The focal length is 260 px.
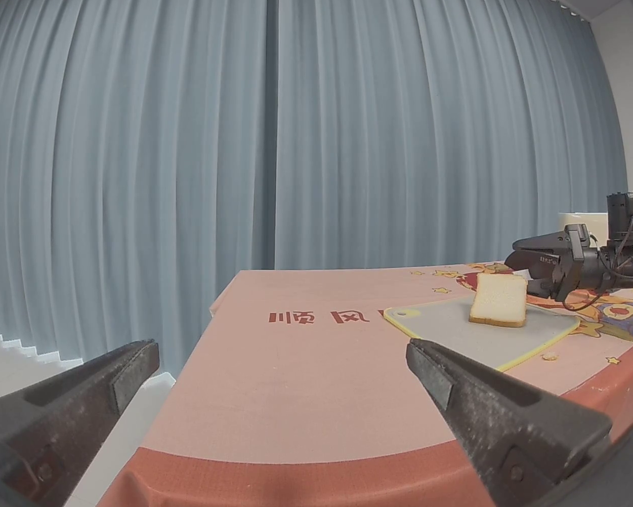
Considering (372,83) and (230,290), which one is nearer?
(230,290)

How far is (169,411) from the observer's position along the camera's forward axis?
173 mm

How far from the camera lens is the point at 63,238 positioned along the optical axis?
0.990 metres

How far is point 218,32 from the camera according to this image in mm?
963

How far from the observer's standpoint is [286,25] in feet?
3.309

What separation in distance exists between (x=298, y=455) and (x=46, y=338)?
180.5 centimetres

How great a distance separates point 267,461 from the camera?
0.476 ft

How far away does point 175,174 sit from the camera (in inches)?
41.35

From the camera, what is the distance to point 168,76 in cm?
97.0

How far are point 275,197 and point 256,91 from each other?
0.502m

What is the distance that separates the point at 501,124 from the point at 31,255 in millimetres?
2802

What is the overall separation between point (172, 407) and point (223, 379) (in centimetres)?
5.7

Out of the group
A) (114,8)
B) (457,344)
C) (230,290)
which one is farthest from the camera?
(114,8)

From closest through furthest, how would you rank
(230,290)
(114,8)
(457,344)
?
(457,344)
(230,290)
(114,8)

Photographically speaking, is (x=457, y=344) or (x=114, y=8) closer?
(x=457, y=344)

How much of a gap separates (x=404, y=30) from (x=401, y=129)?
624 mm

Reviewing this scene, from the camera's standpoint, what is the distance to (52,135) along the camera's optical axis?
0.887 metres

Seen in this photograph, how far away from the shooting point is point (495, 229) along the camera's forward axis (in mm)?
1374

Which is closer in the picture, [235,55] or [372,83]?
[235,55]

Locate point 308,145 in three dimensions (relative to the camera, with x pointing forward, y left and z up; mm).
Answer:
(1147, 29, 493)

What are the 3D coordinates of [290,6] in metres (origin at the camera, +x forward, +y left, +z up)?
(0.998, 0.084, 1.254)

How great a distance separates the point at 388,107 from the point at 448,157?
40.6 cm

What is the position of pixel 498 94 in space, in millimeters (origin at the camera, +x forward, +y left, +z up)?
(1256, -1122, 880)
